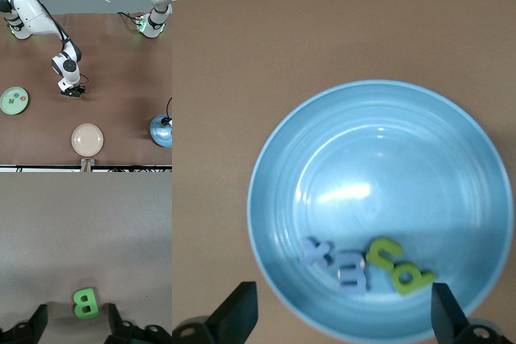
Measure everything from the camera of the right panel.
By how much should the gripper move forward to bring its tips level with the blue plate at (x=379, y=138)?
8.2 centimeters

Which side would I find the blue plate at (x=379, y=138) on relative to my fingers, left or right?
right

